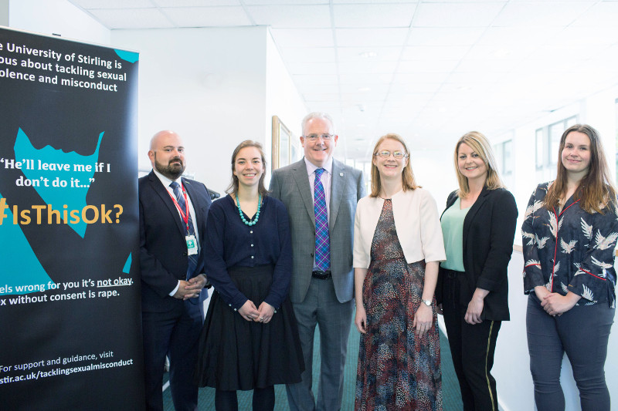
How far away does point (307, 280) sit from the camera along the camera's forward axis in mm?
2051

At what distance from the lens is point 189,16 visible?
12.3 ft

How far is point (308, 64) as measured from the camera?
5.14 meters

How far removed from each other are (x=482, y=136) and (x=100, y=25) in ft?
12.3

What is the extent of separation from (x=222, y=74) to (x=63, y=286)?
9.82 feet

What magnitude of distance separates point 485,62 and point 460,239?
4.13 metres

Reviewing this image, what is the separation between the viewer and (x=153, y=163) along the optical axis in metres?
2.17

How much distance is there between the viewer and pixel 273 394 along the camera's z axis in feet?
6.42

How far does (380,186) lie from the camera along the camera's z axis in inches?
78.7

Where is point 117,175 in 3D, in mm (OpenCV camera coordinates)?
(-766, -120, 1623)

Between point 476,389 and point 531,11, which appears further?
point 531,11

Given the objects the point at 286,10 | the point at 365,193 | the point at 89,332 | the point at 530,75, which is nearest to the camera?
the point at 89,332

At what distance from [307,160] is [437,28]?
2733 mm

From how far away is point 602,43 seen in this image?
4758mm

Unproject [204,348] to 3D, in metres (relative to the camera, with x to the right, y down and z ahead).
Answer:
(-0.48, 0.65, 1.85)

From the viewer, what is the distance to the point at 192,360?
7.01 ft

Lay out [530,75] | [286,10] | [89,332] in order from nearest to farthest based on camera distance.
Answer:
[89,332], [286,10], [530,75]

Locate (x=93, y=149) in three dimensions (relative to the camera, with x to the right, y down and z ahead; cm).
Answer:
(-84, -22, 158)

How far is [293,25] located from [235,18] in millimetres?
552

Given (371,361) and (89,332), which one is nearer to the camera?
(89,332)

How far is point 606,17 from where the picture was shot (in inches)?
158

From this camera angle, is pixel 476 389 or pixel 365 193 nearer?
pixel 476 389

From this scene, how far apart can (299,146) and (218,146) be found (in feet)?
8.81
